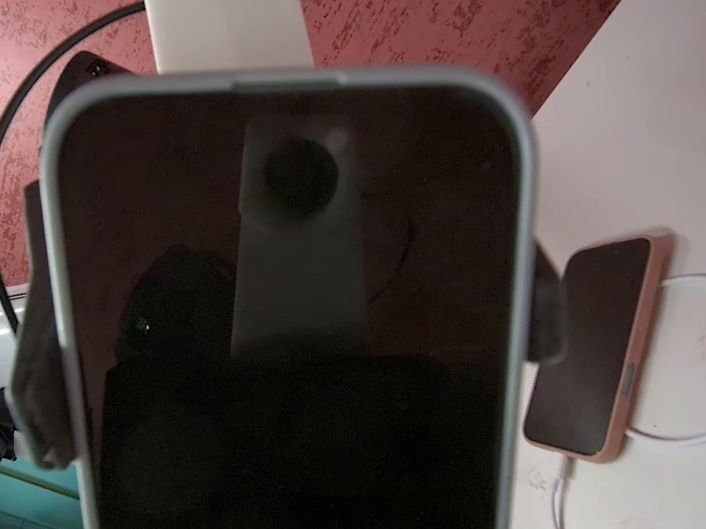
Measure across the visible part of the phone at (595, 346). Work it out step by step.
True size ≈ 14.7 cm
Edge pixels: (567, 453), (624, 240)
Apparent size = √((624 - 567)² + (453 - 240)²) = 220 px
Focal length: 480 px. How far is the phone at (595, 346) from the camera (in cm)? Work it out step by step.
Depth = focal length × true size / apparent size = 480 × 14.7 / 220 = 32.1 cm
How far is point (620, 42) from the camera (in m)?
0.459
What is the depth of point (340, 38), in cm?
55.9
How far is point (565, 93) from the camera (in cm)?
50.3
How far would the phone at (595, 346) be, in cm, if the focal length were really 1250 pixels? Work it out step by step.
Depth = focal length × true size / apparent size = 1250 × 14.7 / 220 = 83.5 cm
